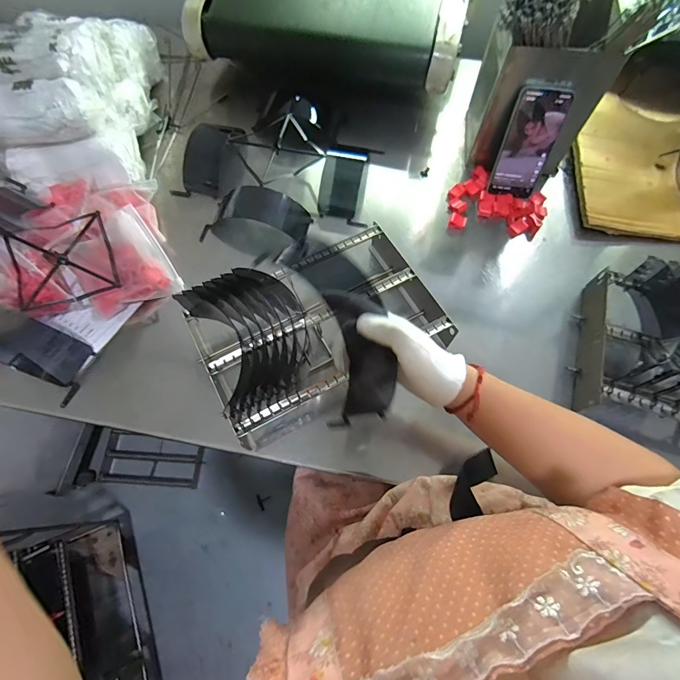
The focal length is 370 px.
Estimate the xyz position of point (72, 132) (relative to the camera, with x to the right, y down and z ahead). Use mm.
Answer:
(-401, -311, 561)

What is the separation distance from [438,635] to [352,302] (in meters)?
0.260

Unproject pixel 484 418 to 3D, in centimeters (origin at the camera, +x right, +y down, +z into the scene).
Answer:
(13.4, 7.3, 34.6)

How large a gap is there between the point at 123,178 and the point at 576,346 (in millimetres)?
755

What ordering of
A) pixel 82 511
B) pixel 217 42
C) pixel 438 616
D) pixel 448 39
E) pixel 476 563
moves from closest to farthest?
pixel 438 616 → pixel 476 563 → pixel 448 39 → pixel 217 42 → pixel 82 511

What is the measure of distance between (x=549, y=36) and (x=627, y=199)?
0.315 m

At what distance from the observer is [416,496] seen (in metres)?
0.418

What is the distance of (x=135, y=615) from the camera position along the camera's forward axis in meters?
1.040

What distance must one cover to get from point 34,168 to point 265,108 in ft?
1.305

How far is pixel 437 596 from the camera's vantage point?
0.746 feet

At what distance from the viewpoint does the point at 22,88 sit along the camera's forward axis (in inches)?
21.60

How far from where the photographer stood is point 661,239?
0.614 metres

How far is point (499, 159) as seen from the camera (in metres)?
0.600

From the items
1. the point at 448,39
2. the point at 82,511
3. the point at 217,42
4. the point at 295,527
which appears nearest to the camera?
the point at 295,527

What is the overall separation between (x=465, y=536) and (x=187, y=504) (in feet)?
3.878

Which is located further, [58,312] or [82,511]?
[82,511]

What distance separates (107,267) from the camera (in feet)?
1.732

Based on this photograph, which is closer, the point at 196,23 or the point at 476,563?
the point at 476,563

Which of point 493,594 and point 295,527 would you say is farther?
point 295,527

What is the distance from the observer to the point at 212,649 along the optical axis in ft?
3.502

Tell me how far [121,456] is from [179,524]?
0.291m

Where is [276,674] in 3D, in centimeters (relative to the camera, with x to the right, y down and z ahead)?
(-3.6, 19.2, 21.5)

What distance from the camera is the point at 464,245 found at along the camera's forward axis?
2.836 feet
